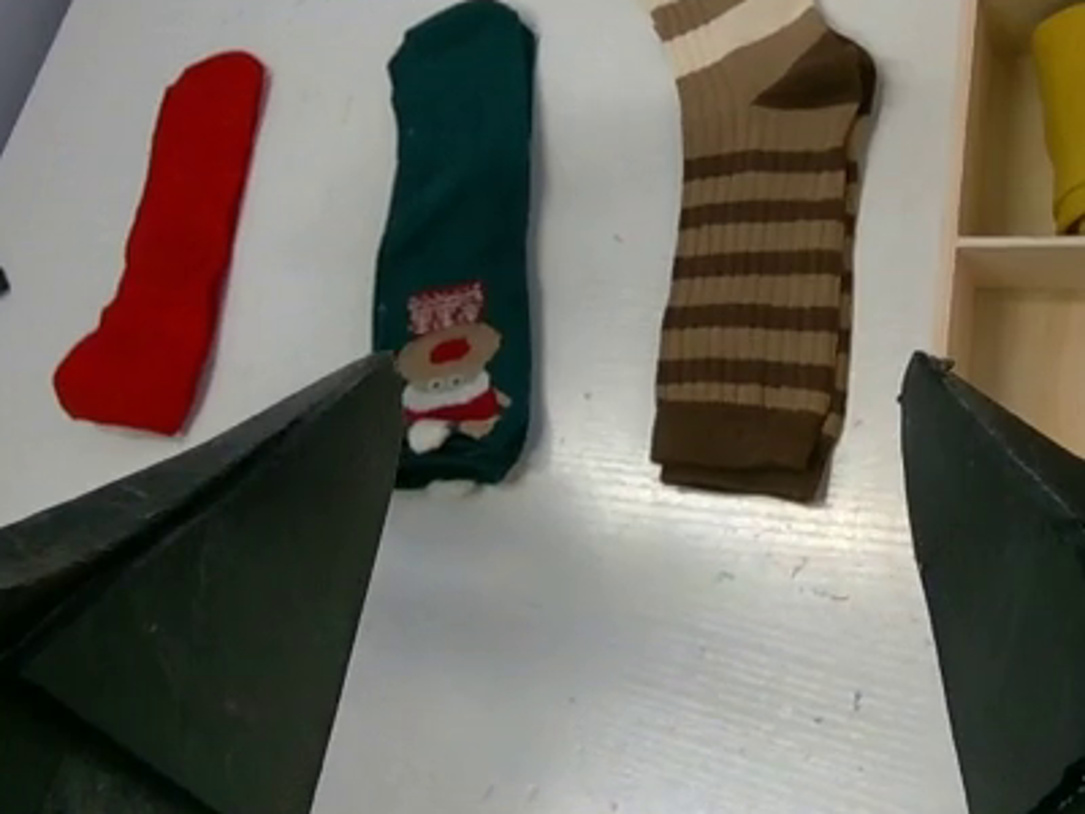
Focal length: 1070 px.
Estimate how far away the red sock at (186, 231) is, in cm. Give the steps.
Actual span ~ 22.8 cm
Edge pixels: (110, 424), (254, 61)
Apparent span = sqrt((254 - 110)**2 + (424 - 61)**2) = 391 px
Distance from the camera = focal length * actual span / apparent span = 1070 * 22.8 / 391 = 62.4 cm
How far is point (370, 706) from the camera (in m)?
0.46
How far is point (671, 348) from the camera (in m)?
0.46
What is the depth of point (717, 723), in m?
0.40
